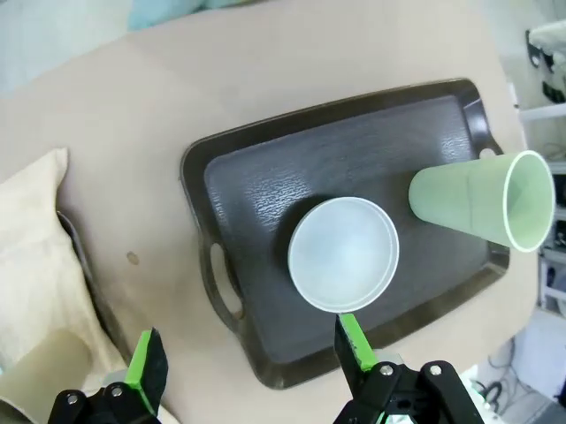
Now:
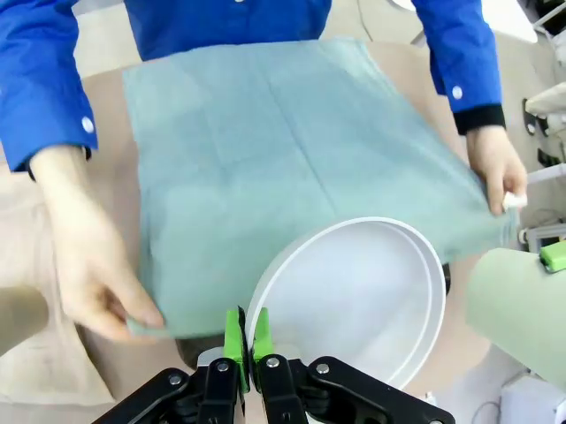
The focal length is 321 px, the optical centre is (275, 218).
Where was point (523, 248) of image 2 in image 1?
hidden
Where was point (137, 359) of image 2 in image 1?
[204, 383]
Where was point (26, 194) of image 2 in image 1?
[29, 229]
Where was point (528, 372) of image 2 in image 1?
[539, 305]
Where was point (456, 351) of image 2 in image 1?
[507, 317]
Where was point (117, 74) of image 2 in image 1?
[118, 46]
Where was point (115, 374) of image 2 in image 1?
[181, 402]
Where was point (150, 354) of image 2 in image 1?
[219, 377]
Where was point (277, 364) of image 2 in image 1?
on the gripper
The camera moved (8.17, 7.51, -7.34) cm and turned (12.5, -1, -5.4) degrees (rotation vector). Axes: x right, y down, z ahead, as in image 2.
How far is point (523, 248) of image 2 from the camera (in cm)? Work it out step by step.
Same point in image 1: hidden, so can't triangulate
Depth ≈ 155.9 cm
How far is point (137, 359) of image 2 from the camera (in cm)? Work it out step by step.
Same point in image 1: (204, 383)
Lens distortion: too large to triangulate
Depth ≈ 37.1 cm
